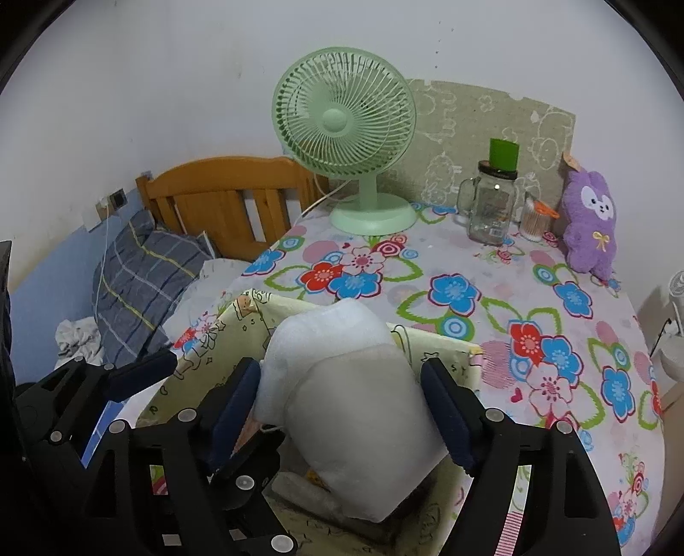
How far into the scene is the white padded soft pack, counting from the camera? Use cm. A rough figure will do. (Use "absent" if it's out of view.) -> about 9 centimeters
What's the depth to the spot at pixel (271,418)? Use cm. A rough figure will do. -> about 10 centimeters
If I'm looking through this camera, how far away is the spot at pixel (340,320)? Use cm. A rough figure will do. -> about 12 centimeters
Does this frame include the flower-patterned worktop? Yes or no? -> yes
